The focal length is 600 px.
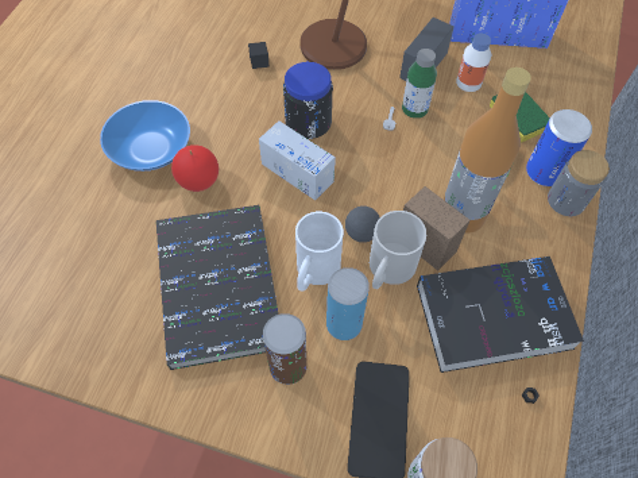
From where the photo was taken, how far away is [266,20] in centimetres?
120.3

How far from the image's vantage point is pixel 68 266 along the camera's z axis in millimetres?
922

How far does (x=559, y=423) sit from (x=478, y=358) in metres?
0.142

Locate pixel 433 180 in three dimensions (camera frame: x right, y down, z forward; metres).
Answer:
(0.194, -0.099, 1.010)

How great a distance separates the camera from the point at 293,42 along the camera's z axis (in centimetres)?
117.3

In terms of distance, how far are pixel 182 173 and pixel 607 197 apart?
4.262ft

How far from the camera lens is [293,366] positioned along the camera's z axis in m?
0.764

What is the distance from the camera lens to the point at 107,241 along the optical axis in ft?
3.102

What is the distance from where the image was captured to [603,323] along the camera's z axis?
4.716ft

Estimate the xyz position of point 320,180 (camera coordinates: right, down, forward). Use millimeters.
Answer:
(2, -93, 955)

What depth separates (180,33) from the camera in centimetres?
118.3

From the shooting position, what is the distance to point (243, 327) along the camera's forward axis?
848 mm

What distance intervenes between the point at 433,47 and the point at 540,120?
0.229 m

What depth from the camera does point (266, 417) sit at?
80.6 cm

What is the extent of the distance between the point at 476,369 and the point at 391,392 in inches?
5.13

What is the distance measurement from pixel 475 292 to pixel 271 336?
0.323 metres

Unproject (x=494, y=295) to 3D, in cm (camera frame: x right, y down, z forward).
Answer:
(25.6, 8.2, 86.4)
